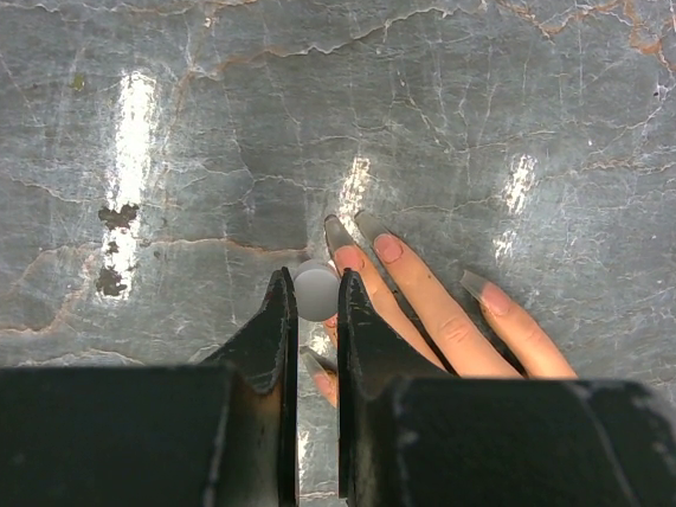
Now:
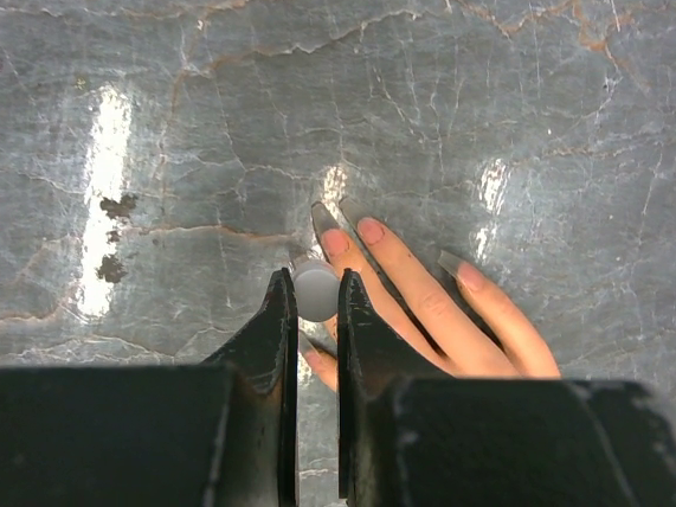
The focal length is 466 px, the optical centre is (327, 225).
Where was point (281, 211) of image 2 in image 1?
[291, 224]
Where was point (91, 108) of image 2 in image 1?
[90, 111]
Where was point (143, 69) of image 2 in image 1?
[146, 70]
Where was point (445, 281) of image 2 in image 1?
[467, 302]
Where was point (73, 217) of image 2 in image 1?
[71, 227]
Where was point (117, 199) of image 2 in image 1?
[117, 209]
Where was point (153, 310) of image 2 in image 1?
[154, 325]
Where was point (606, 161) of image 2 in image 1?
[652, 176]
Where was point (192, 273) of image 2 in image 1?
[195, 287]
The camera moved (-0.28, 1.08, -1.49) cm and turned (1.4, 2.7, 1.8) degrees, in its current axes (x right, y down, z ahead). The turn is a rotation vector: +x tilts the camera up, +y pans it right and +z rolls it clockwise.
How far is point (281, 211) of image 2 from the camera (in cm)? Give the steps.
In image 1: (291, 224)
Lens distortion: small
With the camera's turn undone = (291, 224) rotated by (-1.4, -2.7, -1.8) degrees = (269, 237)
Disparity in y = 237 - 211 = 26 px
Pixels from centre = 237 - 225 = 12 px
Depth = (focal length * move down - pixels from centre * move ahead) / disparity = (466 * 1.08 - 12 * (-1.49)) / 26 = (503.28 - (-17.88)) / 26 = 521.16 / 26 = 20.0 cm
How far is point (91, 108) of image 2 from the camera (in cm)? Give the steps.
In image 1: (90, 111)
Lens distortion: small
With the camera's turn undone = (90, 111) rotated by (-1.4, -2.7, -1.8) degrees = (60, 128)
Disparity in x = 60 - 91 = -31 px
Pixels from centre = 60 - 327 = -267 px
Depth = (focal length * move right - pixels from centre * move ahead) / disparity = (466 * (-0.28) - (-267) * (-1.49)) / (-31) = (-130.48 - 397.83) / (-31) = -528.31 / (-31) = 17.0 cm
